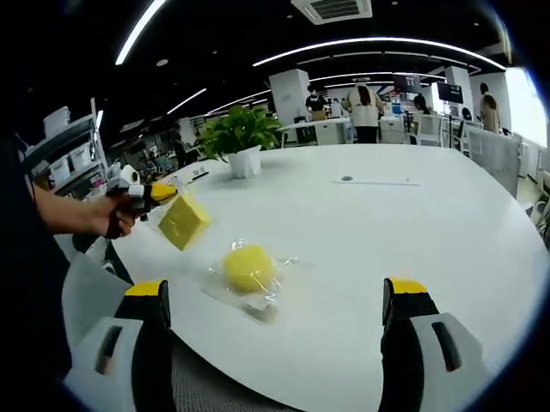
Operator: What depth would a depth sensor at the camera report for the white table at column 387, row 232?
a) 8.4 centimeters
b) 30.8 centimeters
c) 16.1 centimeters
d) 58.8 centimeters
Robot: b
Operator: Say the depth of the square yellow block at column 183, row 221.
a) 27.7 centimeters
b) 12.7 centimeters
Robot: a
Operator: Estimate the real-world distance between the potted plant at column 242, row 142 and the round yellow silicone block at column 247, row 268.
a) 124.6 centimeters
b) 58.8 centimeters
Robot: b
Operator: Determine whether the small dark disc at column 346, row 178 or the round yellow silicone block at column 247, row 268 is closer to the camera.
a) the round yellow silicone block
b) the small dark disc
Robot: a
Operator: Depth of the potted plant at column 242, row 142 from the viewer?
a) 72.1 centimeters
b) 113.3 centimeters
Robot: a
